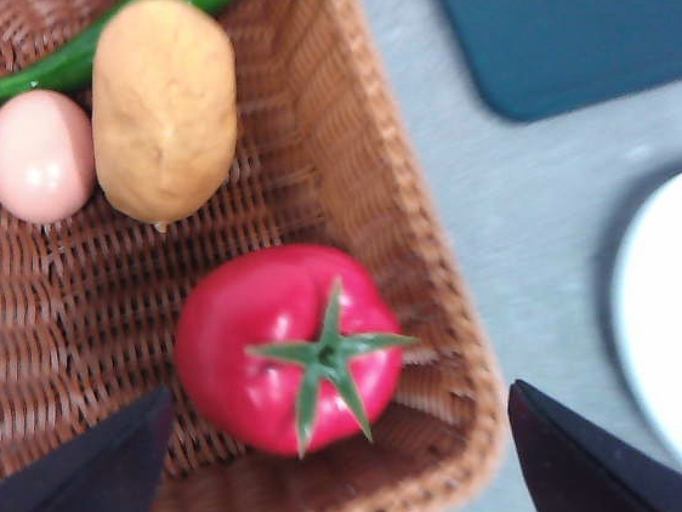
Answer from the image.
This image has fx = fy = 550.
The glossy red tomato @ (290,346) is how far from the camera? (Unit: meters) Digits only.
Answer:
0.181
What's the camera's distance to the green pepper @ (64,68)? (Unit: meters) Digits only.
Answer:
0.253
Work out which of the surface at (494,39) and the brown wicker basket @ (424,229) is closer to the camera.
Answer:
brown wicker basket @ (424,229)
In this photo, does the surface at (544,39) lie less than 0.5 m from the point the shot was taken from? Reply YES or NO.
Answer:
YES.
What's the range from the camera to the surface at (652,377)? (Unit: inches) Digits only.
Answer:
10.6
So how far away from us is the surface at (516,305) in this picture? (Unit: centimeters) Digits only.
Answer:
28.0
